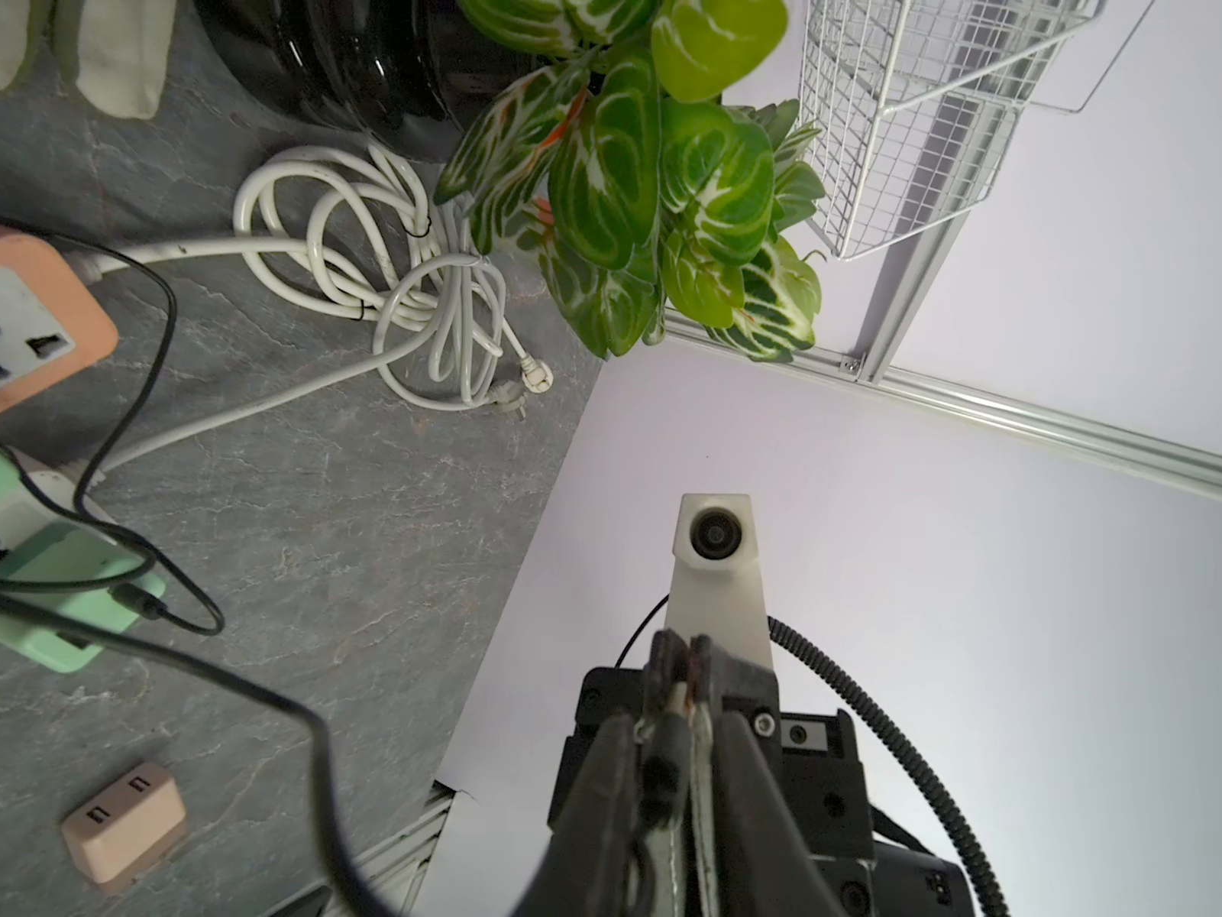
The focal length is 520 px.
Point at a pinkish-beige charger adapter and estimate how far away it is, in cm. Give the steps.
Position in the image: (130, 823)
Endpoints: (102, 791), (154, 863)
Size in pixels = √((154 - 102)² + (863 - 791)²) = 89 px
Physical size ≈ 5.1 cm
Distance = focal length · physical size / size in pixels = 520 · 5.1 / 89 = 29.8 cm
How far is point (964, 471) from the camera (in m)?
0.73
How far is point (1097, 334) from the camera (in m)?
0.55
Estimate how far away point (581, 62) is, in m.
0.14
